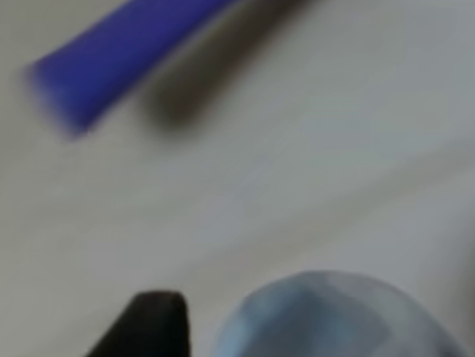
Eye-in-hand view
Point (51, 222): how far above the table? 0.0 centimeters
